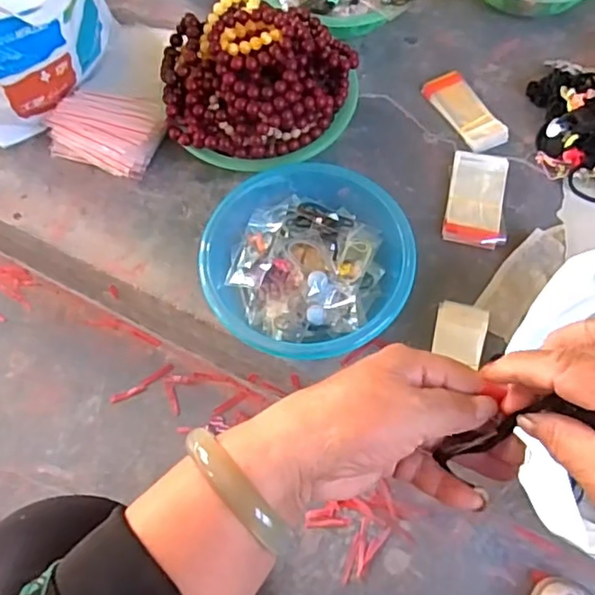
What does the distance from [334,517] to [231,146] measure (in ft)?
1.58

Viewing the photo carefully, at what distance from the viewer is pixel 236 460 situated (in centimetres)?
27.3

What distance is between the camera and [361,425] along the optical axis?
27.1cm

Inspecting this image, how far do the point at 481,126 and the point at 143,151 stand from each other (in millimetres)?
431

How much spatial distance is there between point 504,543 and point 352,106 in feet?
1.89

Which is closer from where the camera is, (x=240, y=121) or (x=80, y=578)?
(x=80, y=578)

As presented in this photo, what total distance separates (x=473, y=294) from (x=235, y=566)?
49.5 cm

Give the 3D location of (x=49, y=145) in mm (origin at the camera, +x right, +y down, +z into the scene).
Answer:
(-327, -201, 793)

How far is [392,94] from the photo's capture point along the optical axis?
0.81 m

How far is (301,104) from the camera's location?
0.67 metres

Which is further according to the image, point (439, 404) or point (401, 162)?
point (401, 162)

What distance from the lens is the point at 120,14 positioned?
88.5 centimetres

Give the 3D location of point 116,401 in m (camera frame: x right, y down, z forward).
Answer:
(-0.254, 0.145, 0.848)

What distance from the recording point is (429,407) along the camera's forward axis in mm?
276

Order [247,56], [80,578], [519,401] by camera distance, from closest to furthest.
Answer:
[80,578] < [519,401] < [247,56]

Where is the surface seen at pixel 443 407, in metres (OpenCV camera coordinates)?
(0.069, 0.052, 0.282)

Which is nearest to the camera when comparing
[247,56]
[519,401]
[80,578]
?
[80,578]

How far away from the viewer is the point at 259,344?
2.016ft

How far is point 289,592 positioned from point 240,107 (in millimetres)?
583

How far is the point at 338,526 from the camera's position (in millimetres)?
767

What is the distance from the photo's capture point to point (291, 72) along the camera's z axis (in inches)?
26.39

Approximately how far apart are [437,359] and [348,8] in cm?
64.8

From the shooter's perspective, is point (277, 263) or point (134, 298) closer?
point (277, 263)
